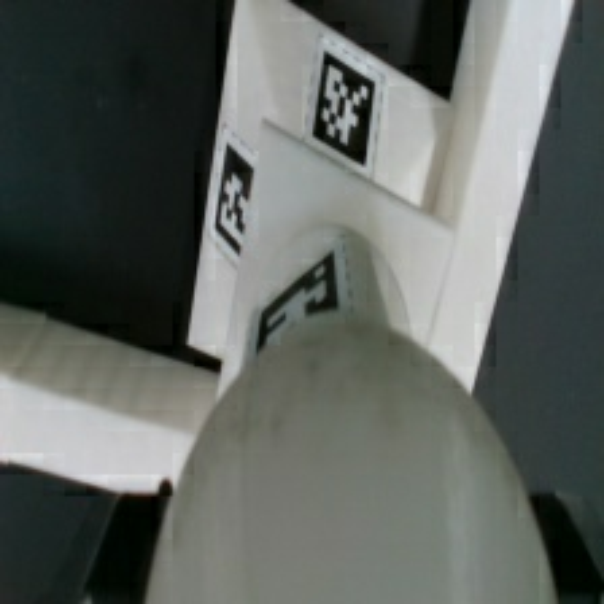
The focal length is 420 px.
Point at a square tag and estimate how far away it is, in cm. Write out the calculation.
Position in the image: (343, 109)
Edge pixels: (312, 100), (379, 110)
Size in the image = √((379 − 312)² + (110 − 100)²) = 68 px
Actual size ≈ 2.5 cm
Depth = focal length × actual size ÷ size in the image = 420 × 2.5 ÷ 68 = 15.4 cm
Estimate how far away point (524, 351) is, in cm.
20.1
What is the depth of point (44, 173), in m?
0.169
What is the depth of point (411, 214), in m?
0.116
